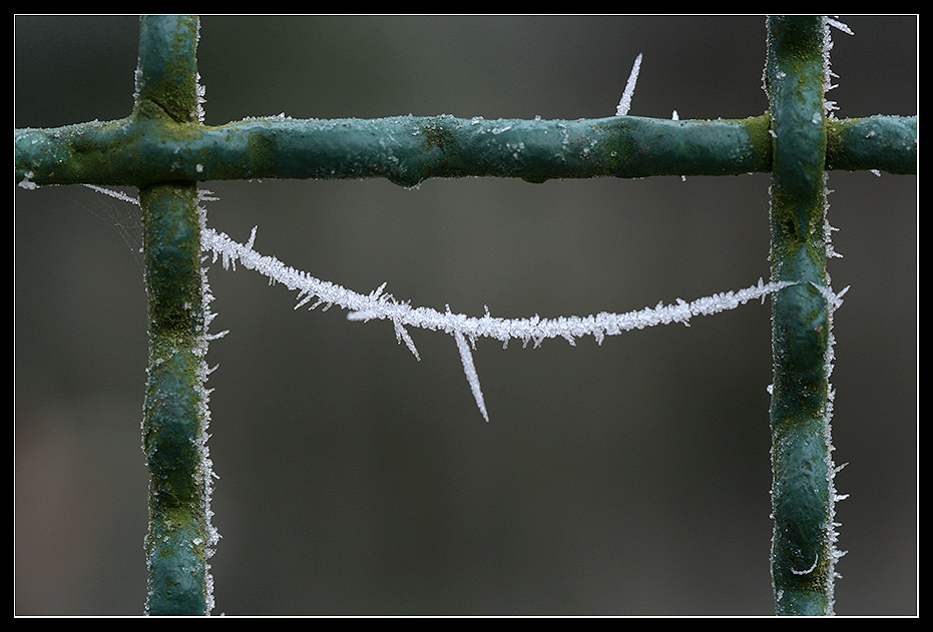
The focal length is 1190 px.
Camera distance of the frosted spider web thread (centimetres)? about 10.0 centimeters
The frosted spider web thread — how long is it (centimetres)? about 4.8 centimeters
